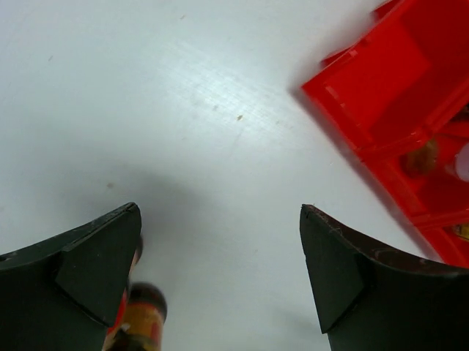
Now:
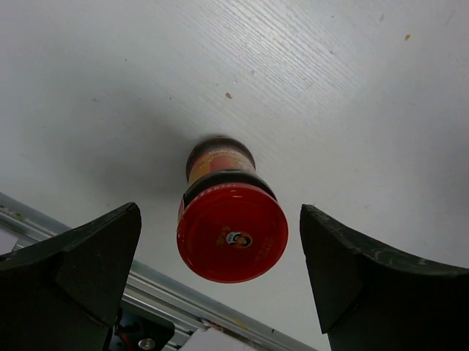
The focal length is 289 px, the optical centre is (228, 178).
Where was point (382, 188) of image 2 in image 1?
[264, 231]
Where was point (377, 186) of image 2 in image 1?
[259, 230]
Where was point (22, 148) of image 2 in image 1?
out of view
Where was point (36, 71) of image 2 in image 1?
out of view
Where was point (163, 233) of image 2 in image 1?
hidden
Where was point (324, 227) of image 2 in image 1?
on the gripper
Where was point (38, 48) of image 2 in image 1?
out of view
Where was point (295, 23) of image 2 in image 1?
[149, 121]
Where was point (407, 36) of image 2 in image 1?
[239, 116]
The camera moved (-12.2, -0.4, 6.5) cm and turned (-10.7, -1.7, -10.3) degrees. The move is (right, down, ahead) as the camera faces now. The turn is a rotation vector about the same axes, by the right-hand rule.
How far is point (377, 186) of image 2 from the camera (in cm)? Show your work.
In image 1: (259, 230)
Lens distortion: small
With the camera's turn undone = (259, 230) rotated by (10.7, 1.7, 10.3) degrees = (262, 181)
Disparity in x = 262 − 377 = -115 px
Pixels from centre = 262 − 228 = 34 px
Depth = (focal length × move right − pixels from centre × move ahead) ÷ disparity = (289 × (-12.2) − 34 × 6.5) ÷ (-115) = (-3525.8 − 221) ÷ (-115) = -3746.8 ÷ (-115) = 32.6 cm
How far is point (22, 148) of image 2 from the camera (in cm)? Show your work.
In image 1: out of view, so can't triangulate
Depth ≈ 26.9 cm
